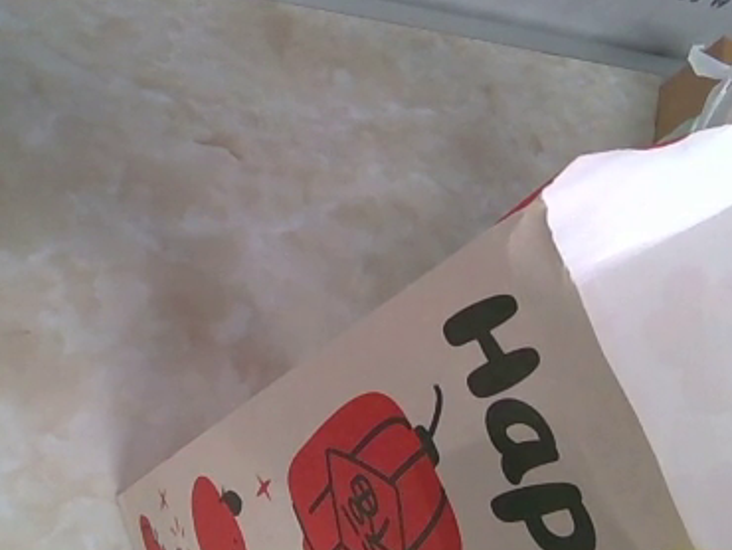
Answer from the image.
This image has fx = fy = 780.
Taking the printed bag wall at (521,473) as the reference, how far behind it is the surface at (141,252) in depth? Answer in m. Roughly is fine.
0.25 meters.
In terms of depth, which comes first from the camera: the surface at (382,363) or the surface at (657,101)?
The surface at (382,363).
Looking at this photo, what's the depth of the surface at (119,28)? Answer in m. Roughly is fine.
0.43 meters.
